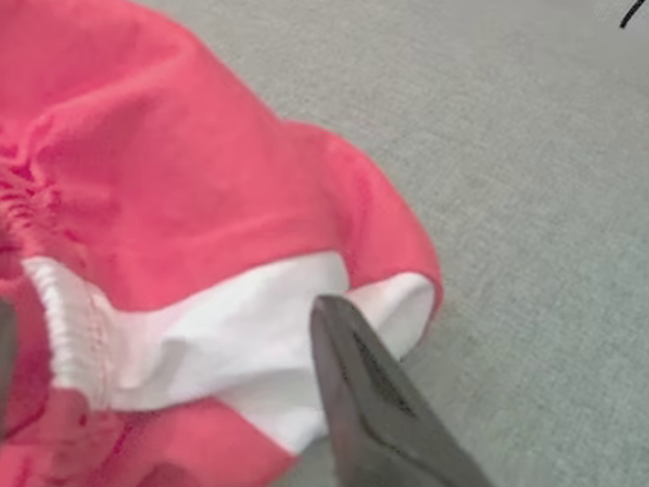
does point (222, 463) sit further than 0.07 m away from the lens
yes

